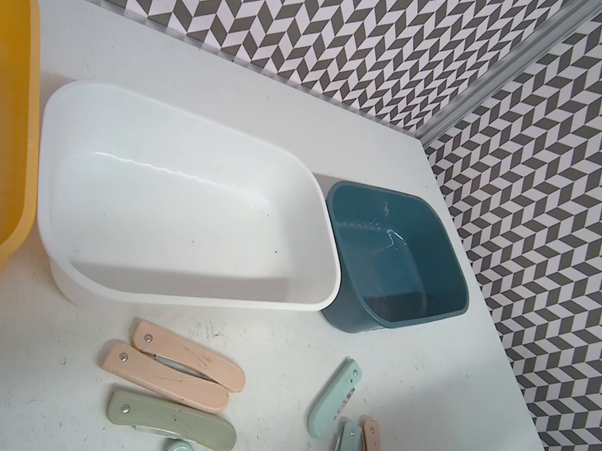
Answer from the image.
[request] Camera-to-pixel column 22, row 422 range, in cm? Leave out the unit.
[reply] 18.8
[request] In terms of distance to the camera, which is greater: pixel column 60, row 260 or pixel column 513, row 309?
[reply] pixel column 513, row 309
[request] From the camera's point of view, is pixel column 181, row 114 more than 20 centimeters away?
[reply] Yes.
